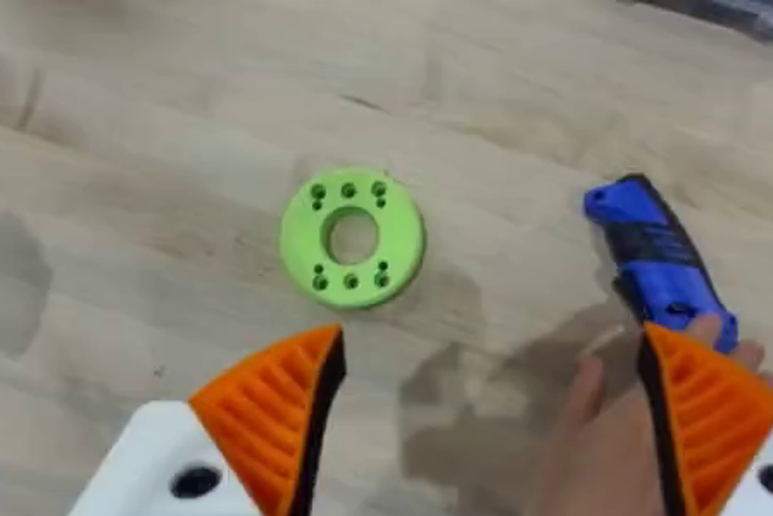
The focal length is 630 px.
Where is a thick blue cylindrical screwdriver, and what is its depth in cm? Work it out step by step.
Position in the image: (654, 275)
Opposite edges: (620, 292), (695, 250)
Size in the image = sqrt((695 - 620)^2 + (292 - 250)^2) = 86 px
Real size ≈ 4.8 cm
Distance from the camera = focal length * real size / size in the image = 630 * 4.8 / 86 = 35.2 cm
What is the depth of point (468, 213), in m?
0.402
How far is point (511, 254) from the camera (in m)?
0.406
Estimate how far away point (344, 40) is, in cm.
38.8
